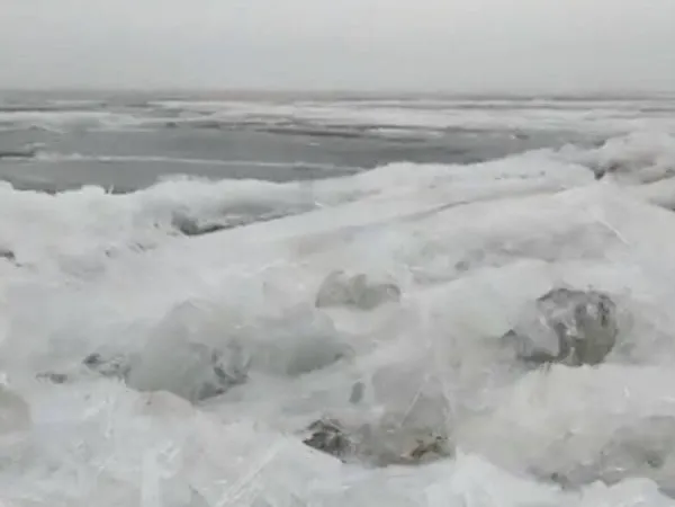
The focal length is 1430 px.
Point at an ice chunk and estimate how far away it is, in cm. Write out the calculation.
Position in the image: (188, 370)
Edges: (131, 370), (248, 368)
Size in the image = √((248 − 131)² + (370 − 368)²) = 117 px
Real size ≈ 40.0 cm
Depth = focal length × real size / size in the image = 1430 × 40.0 / 117 = 488.9 cm
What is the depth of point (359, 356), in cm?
488.8
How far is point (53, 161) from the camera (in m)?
5.163
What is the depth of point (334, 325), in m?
4.912
